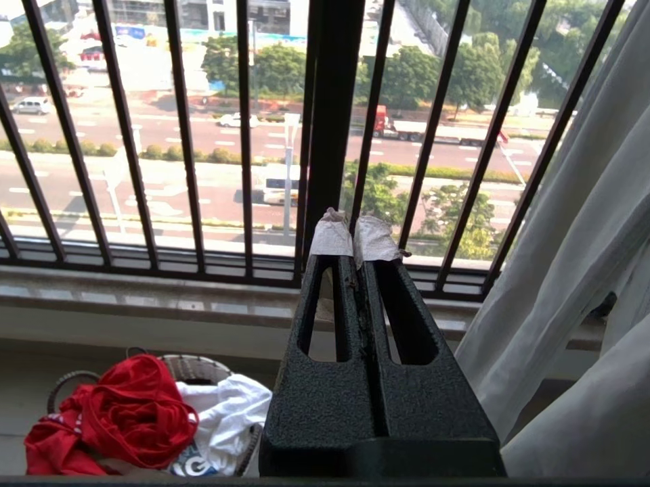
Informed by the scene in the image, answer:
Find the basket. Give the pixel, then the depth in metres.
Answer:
(198, 369), 0.980 metres

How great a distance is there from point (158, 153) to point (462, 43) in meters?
0.676

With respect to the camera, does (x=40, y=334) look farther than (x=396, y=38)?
Yes

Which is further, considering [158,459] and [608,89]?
[158,459]

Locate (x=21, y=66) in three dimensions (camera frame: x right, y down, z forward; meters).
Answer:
(-0.608, -0.355, 0.870)

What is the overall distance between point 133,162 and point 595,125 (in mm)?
876

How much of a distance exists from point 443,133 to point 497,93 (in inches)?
4.93

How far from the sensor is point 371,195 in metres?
1.064

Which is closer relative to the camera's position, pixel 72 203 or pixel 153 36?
pixel 153 36

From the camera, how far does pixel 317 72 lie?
0.860 metres

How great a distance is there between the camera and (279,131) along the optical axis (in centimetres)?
97.0

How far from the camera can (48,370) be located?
1.281m

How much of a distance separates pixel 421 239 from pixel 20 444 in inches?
46.02

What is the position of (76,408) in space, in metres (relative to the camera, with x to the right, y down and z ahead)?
(-0.467, 0.309, 0.817)

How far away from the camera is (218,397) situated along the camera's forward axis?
0.899 meters

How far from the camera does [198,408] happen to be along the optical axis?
2.909 ft

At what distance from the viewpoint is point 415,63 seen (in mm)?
851

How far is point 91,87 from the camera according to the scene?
89.4 cm
